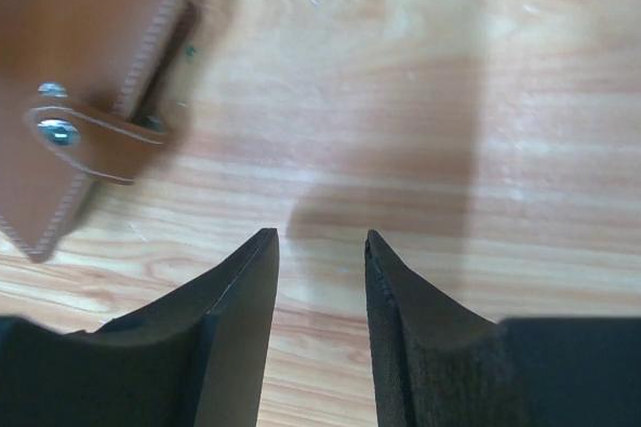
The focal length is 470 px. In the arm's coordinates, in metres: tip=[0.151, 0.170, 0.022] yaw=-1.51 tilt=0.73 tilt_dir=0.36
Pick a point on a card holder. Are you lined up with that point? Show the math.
Card holder: pixel (45, 127)
Going straight down, the gripper lands at: (325, 236)
Error right in the image ≈ -0.071 m
Error up in the image ≈ 0.037 m
Image right, in the arm's axes = (cos(yaw), sin(yaw)) = (cos(-1.51), sin(-1.51)) = (0.061, -0.998)
Image up, in the arm's axes = (-sin(yaw), cos(yaw)) = (0.998, 0.061)
Move = error right × image right + error up × image up = -0.071 × (0.061, -0.998) + 0.037 × (0.998, 0.061) = (0.033, 0.073) m
Target = tip + move = (0.151, 0.170) + (0.033, 0.073) = (0.184, 0.243) m
Length of the move = √(0.033² + 0.073²) = 0.080 m
Lined up (within 0.02 m)? 0.080 ≥ 0.02, so no
